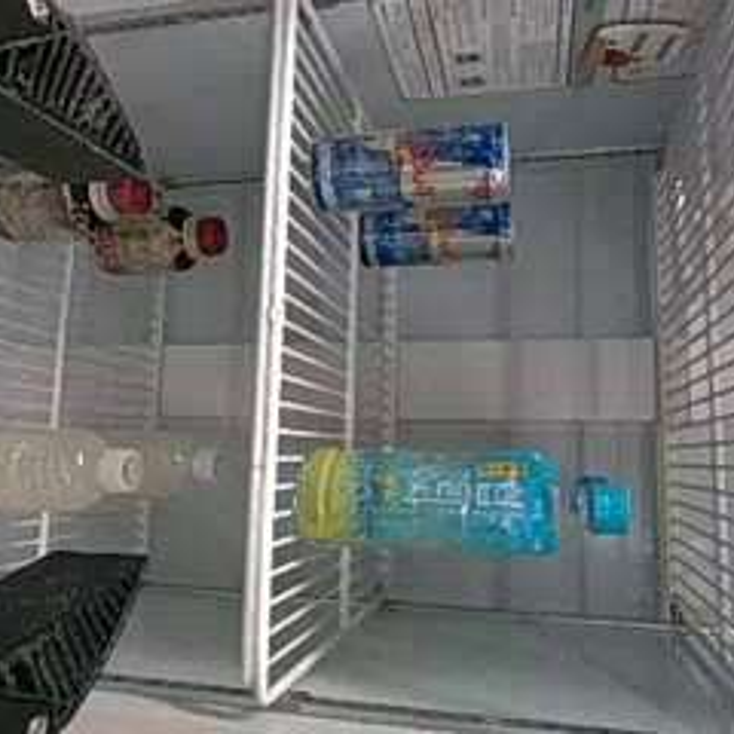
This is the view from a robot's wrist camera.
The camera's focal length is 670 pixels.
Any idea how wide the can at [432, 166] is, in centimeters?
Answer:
4.5 cm
